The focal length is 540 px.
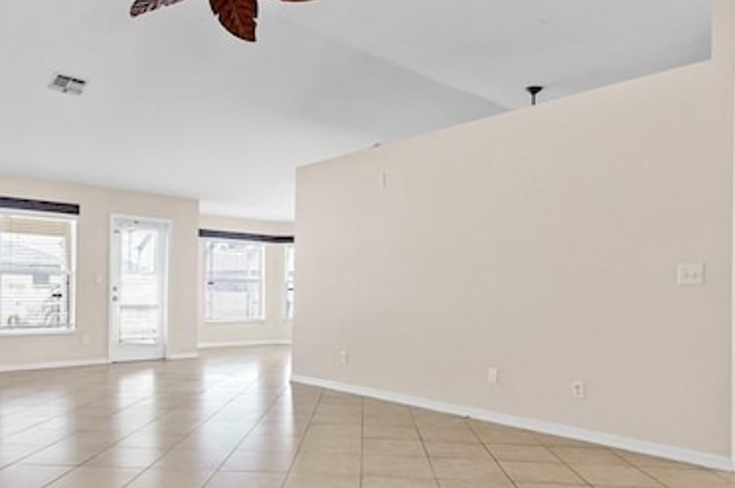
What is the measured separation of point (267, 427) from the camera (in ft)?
12.7

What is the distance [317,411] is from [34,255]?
15.9 feet

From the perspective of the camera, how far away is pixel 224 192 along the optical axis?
8.10 metres

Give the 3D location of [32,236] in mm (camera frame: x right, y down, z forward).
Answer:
(-4466, -102, 6837)

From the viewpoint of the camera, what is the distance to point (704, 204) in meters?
3.40

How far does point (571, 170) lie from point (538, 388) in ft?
5.12

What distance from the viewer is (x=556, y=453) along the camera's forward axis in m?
3.43

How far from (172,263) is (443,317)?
16.6ft

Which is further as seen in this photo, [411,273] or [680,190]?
[411,273]

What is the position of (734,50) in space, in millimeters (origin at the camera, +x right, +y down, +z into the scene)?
(1997, -1047, 3331)

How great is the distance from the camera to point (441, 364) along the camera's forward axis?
4.66 m

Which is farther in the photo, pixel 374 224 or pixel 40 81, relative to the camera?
pixel 374 224

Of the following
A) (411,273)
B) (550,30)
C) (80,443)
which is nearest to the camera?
(80,443)

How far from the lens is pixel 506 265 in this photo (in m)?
4.28

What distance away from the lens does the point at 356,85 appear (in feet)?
14.8

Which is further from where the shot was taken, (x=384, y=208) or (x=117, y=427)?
(x=384, y=208)

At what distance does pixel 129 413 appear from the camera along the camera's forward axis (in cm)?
419

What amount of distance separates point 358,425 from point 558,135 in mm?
2548

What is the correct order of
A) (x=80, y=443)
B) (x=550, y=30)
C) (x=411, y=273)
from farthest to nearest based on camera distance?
(x=411, y=273), (x=550, y=30), (x=80, y=443)

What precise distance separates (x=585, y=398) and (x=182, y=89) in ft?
12.5

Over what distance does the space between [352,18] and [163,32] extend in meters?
1.23

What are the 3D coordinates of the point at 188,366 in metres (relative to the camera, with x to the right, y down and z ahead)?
(-2.52, 1.72, 7.26)

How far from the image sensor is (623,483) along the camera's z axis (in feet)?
9.56
